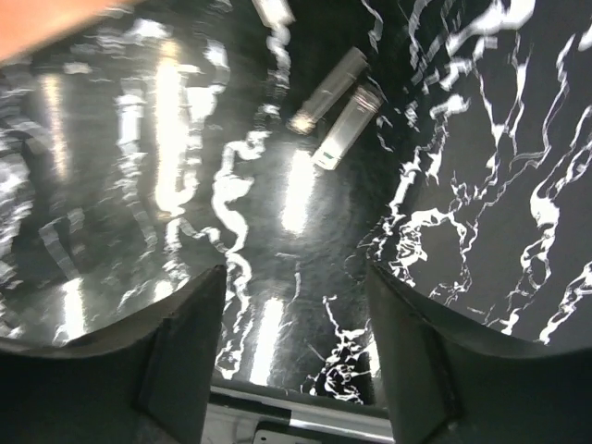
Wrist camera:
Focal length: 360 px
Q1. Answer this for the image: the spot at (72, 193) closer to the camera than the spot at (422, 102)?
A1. No

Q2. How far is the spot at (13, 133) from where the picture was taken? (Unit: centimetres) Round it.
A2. 25 cm

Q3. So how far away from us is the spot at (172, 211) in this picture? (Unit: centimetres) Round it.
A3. 27 cm

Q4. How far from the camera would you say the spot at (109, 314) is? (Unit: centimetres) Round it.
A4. 32 cm

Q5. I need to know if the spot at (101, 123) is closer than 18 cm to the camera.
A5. No

